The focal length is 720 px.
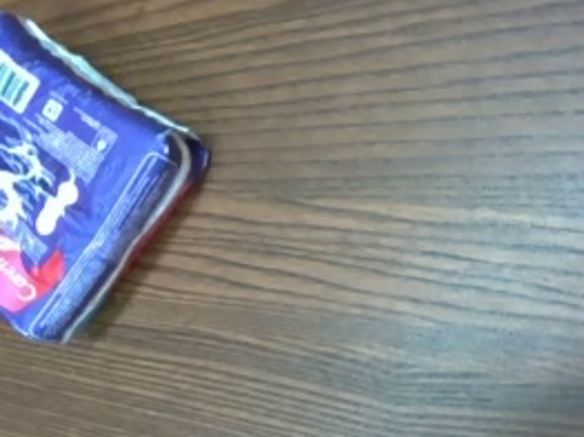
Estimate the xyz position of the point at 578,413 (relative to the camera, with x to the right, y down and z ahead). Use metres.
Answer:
(0.120, 0.083, 0.306)

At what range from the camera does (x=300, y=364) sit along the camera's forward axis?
348 mm

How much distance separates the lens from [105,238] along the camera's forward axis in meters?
0.328

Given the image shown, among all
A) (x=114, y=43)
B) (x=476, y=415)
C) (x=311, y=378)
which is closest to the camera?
(x=476, y=415)

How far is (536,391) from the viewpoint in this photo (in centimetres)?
31.2

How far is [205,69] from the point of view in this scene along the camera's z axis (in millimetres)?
388

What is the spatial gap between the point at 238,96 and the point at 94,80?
0.074 m

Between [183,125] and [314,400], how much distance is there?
160mm

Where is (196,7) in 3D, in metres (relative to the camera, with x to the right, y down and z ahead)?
(-0.052, -0.113, 0.394)

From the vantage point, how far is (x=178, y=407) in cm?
36.6

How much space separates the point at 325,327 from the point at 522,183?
0.111 m

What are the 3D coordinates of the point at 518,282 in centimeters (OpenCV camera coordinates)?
(9.9, 2.9, 32.1)

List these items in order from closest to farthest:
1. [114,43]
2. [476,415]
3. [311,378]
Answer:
[476,415] < [311,378] < [114,43]

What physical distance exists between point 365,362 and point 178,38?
7.85 inches

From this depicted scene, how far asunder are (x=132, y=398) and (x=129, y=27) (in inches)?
8.09

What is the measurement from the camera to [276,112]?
1.216 feet

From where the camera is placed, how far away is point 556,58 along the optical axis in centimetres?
33.0

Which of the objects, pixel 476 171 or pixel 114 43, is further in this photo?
pixel 114 43

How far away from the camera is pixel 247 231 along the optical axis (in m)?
0.367

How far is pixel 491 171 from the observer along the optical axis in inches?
13.06

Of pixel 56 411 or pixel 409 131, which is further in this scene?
pixel 56 411

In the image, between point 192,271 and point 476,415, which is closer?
point 476,415

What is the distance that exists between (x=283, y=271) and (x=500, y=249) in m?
0.103
